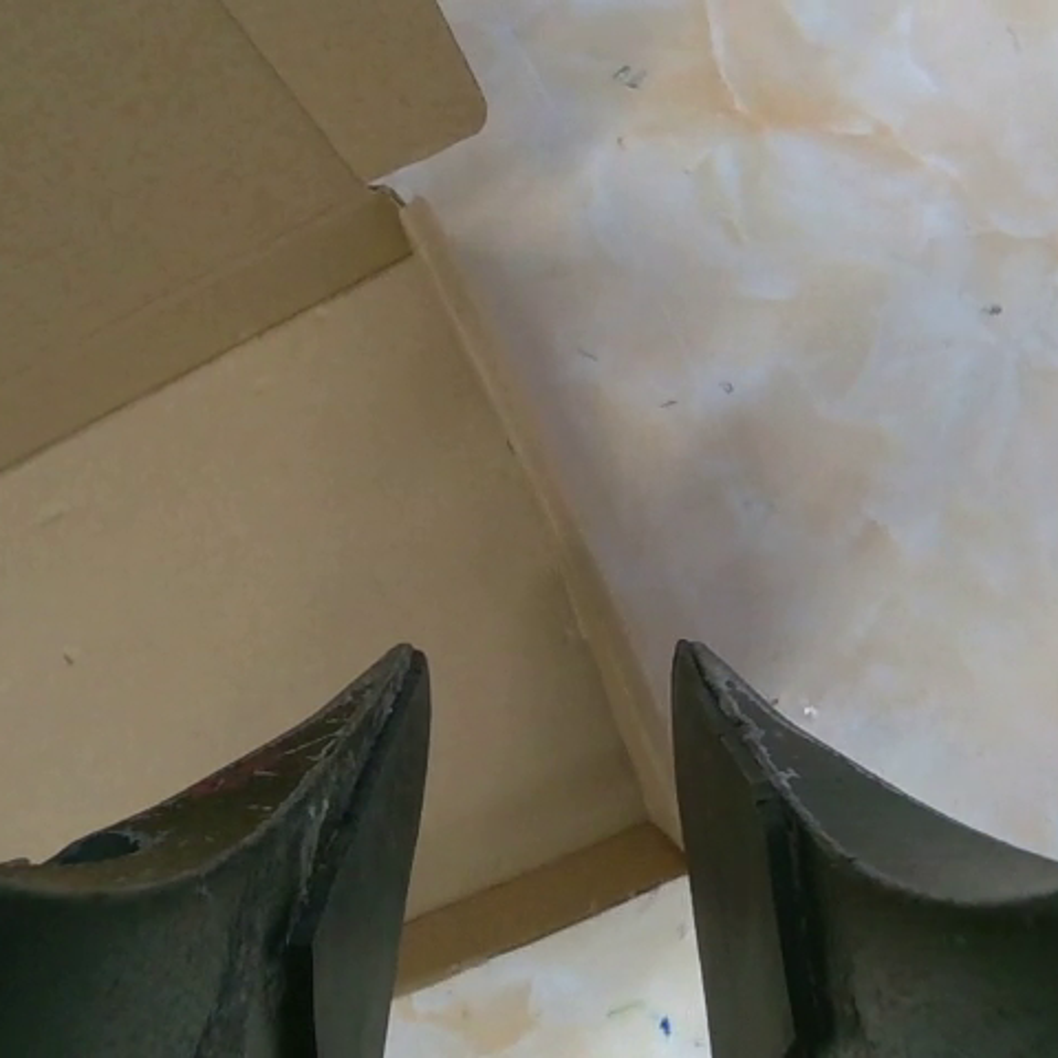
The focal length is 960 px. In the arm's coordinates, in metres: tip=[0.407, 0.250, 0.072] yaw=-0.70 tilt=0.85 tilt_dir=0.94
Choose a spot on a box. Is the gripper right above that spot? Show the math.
Box: pixel (84, 472)
Where the gripper would land: (574, 626)
Offset right in the image ≈ -0.109 m
Offset up in the image ≈ 0.032 m
Image right, in the arm's axes = (cos(yaw), sin(yaw)) = (cos(-0.70), sin(-0.70)) = (0.765, -0.644)
Image up, in the arm's axes = (-sin(yaw), cos(yaw)) = (0.644, 0.765)
Move = offset right · image right + offset up · image up = -0.109 · (0.765, -0.644) + 0.032 · (0.644, 0.765) = (-0.063, 0.095) m
Target = tip + move = (0.407, 0.250) + (-0.063, 0.095) = (0.344, 0.345) m
Distance to move = √((-0.063)² + 0.095²) = 0.114 m
Lined up (within 0.02 m)? 0.114 ≥ 0.02, so no
